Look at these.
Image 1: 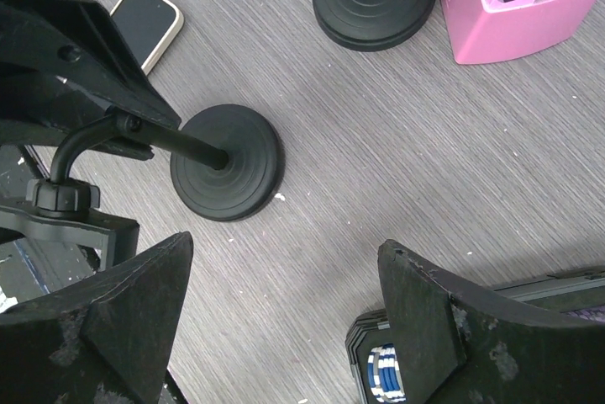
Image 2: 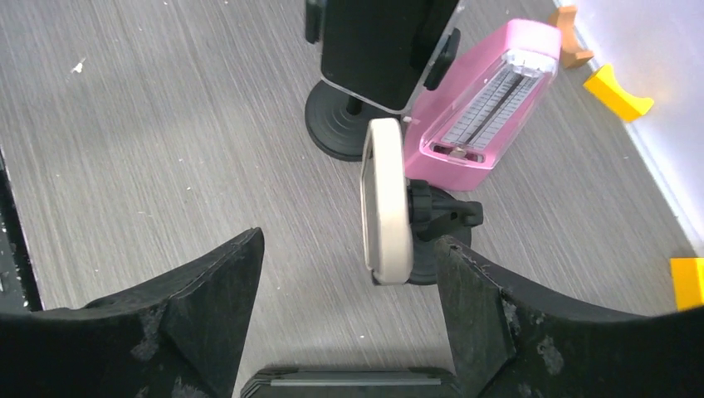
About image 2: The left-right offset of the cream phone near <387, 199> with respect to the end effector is 1.7 centimeters right.
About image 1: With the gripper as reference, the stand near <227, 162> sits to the left.
